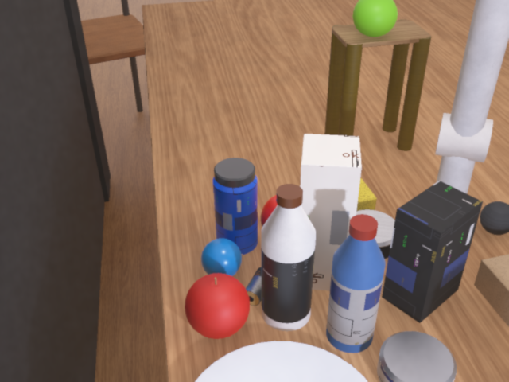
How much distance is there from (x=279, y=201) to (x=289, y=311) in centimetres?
15.4

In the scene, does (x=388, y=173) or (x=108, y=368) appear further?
(x=108, y=368)

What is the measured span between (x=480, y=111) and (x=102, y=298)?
128.9cm

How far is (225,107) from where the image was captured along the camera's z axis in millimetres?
1217

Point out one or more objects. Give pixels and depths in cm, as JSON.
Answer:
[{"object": "bottle", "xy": [355, 287], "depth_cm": 62.3}, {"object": "box", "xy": [429, 249], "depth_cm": 65.9}]

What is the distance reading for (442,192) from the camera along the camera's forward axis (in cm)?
69.9

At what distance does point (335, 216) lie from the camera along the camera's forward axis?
0.696m

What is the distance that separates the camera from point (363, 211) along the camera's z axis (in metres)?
0.859

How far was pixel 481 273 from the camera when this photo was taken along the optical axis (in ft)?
2.480

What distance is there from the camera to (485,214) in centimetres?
84.7

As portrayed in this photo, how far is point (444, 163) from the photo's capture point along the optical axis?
83.0cm

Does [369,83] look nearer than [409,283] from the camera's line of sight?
No

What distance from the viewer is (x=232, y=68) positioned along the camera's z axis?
54.56 inches

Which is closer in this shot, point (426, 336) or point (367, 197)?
point (426, 336)

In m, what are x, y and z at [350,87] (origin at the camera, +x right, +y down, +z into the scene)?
(0.163, -0.176, 0.963)

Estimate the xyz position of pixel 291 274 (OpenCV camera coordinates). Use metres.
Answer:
(0.043, 0.097, 0.658)

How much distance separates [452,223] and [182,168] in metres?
0.526

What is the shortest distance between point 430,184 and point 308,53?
0.615 m
